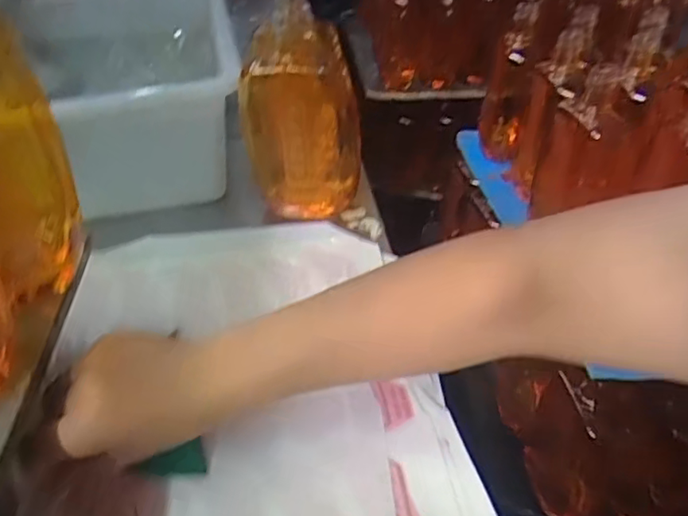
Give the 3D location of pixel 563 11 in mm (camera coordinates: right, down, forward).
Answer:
(358, -406, 1039)

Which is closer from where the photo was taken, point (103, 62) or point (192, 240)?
point (192, 240)

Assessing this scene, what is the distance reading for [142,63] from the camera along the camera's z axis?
1.215 m

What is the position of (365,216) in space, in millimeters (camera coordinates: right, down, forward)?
(21, -42, 611)

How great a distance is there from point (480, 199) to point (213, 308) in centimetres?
48.3

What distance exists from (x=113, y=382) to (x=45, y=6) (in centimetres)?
107.2

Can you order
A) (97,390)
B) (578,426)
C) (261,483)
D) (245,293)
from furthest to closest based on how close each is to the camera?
(578,426) → (245,293) → (261,483) → (97,390)

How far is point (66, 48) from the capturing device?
47.51 inches

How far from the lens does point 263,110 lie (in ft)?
1.819

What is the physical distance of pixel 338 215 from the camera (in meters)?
0.616

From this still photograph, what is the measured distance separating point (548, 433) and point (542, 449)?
0.082 ft

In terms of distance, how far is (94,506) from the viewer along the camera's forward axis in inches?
13.97

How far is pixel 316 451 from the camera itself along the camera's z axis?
0.386 metres

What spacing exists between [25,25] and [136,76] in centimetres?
24.0

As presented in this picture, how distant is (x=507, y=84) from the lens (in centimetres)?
107.9

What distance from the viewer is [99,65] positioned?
1.241m

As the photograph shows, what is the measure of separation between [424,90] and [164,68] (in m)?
0.540

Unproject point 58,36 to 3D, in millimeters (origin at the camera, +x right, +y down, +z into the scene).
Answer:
(-586, -455, 1175)

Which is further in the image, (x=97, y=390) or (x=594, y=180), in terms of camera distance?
(x=594, y=180)

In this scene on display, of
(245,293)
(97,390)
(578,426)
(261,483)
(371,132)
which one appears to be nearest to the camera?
(97,390)

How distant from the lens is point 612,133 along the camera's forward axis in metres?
0.613

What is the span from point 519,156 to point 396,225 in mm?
453

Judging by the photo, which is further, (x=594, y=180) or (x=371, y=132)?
(x=371, y=132)
